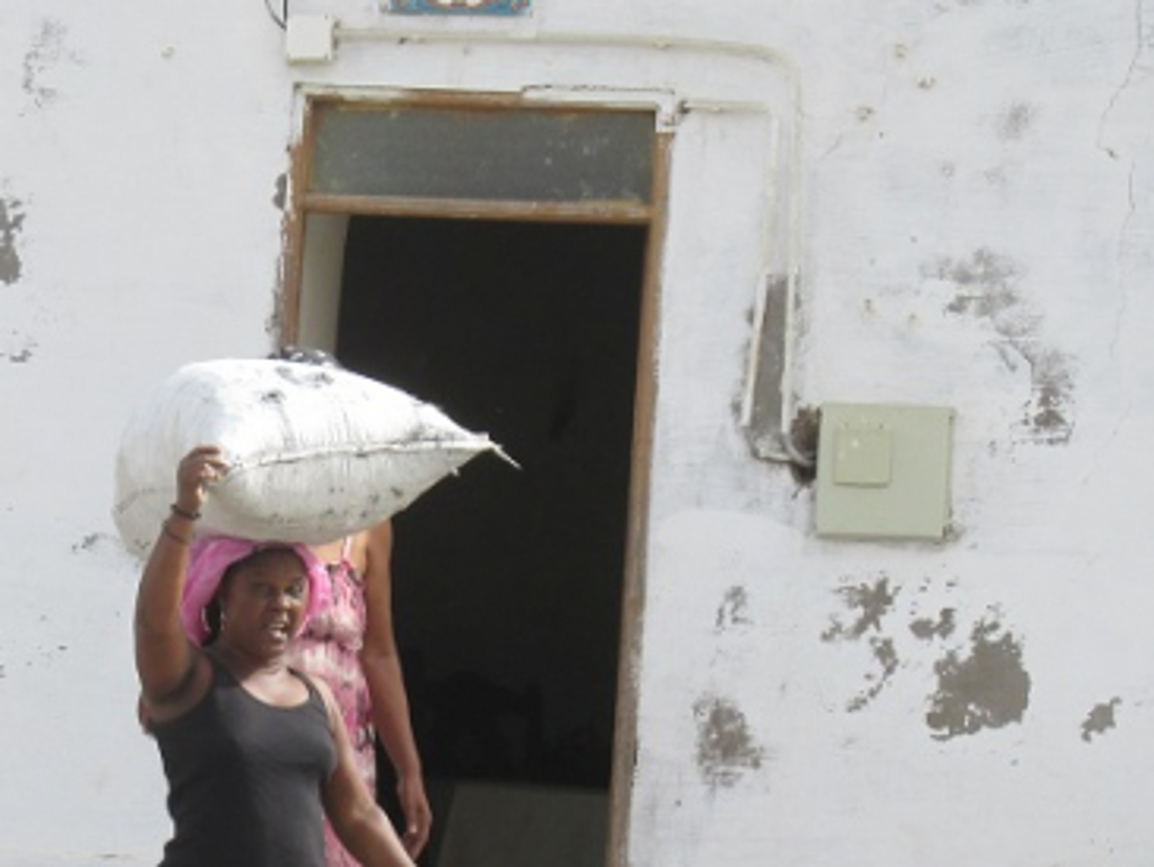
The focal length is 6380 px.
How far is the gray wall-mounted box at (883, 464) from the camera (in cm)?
1375.4
